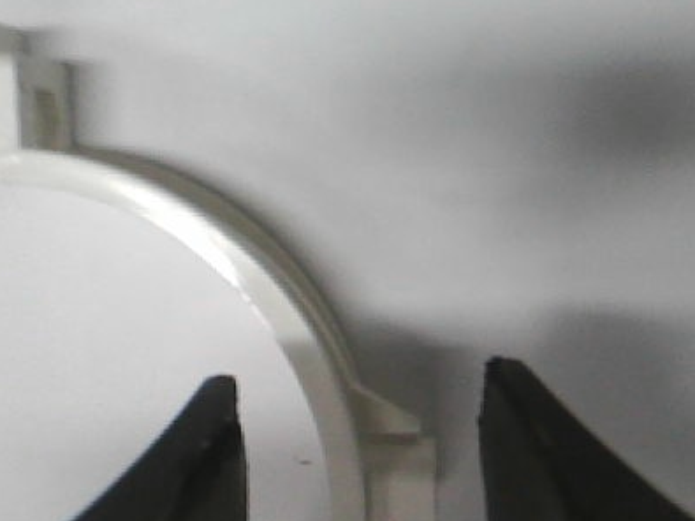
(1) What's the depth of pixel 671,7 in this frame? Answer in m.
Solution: The depth is 0.148 m.
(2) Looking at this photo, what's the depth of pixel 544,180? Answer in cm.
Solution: The camera is 15.5 cm from pixel 544,180.
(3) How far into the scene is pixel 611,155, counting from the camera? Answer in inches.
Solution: It's about 6.0 in away.
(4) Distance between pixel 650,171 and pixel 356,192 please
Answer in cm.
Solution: Approximately 5.2 cm.
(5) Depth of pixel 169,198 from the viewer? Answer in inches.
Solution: It's 5.7 in away.
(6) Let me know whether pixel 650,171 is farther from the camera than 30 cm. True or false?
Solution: false
